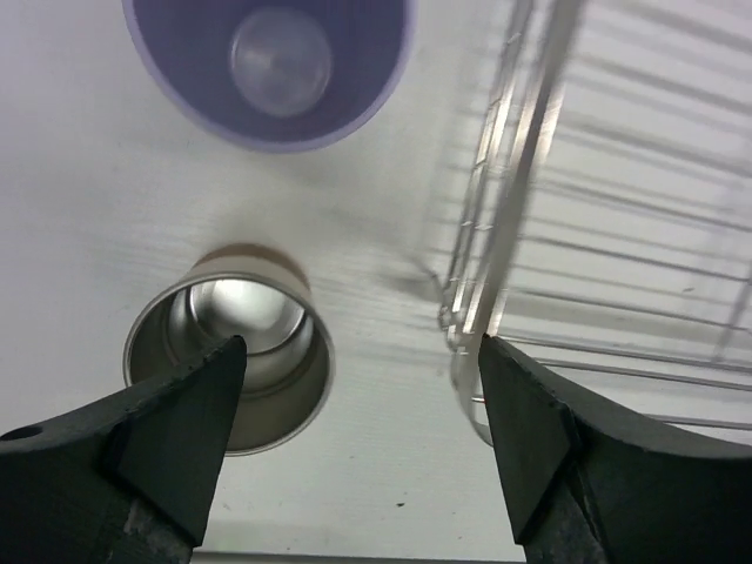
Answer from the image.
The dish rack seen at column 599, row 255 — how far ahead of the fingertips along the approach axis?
0.124 meters.
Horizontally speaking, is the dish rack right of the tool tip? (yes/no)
Yes.
